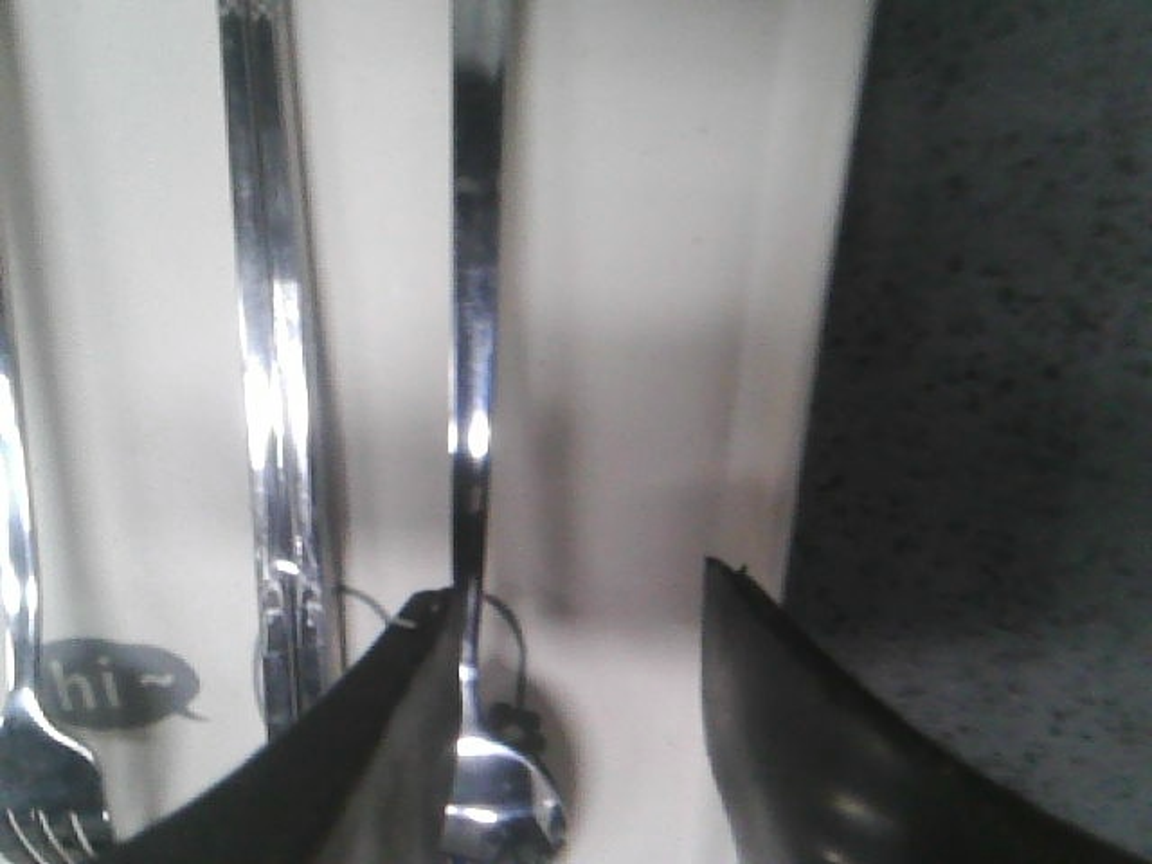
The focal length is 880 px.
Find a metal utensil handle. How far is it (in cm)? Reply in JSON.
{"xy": [274, 261], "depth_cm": 13.9}
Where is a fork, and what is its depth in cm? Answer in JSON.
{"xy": [54, 823], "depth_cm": 15.7}
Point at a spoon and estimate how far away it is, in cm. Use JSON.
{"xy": [506, 810], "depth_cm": 16.3}
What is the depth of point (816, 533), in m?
0.15
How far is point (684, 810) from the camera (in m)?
0.16
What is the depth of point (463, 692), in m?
0.15
